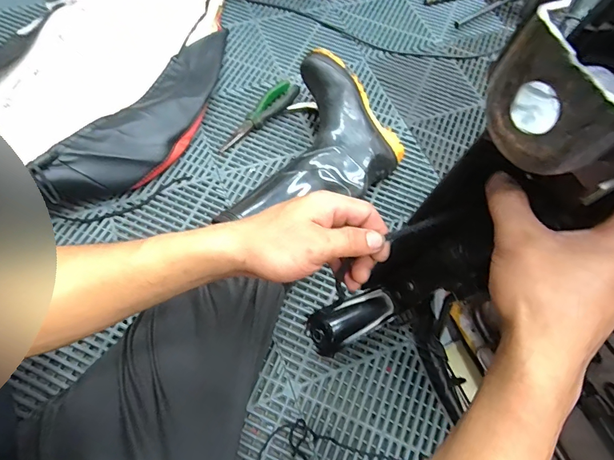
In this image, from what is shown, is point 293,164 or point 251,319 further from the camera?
point 293,164

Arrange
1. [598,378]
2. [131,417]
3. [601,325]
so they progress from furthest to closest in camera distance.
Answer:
[131,417] > [598,378] > [601,325]

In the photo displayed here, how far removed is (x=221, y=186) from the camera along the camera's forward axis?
696 mm

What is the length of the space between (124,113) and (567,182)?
0.667 metres

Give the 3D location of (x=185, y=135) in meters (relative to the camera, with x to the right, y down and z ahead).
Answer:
(-0.226, -0.175, 0.701)

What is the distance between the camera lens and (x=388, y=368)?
57.5cm

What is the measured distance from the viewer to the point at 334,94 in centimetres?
65.9

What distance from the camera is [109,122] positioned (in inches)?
24.92

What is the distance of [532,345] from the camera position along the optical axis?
0.223 metres

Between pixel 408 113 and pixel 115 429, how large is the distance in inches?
28.70

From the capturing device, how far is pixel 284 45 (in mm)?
866

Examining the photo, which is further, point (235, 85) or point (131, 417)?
point (235, 85)

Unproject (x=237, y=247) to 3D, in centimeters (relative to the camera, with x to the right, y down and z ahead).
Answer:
(-5.2, 1.3, 28.0)

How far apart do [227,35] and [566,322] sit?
86.9cm

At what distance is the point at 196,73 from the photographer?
76.0 centimetres

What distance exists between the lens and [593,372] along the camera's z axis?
36.0 cm

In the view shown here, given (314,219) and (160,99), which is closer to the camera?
(314,219)

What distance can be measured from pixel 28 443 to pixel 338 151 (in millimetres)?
550

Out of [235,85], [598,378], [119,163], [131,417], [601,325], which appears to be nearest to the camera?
[601,325]

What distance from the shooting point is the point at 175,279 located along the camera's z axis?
0.292 m

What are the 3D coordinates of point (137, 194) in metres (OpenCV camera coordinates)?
(-0.303, -0.064, 0.677)

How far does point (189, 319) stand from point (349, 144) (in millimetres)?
382

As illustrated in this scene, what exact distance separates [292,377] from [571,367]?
404mm
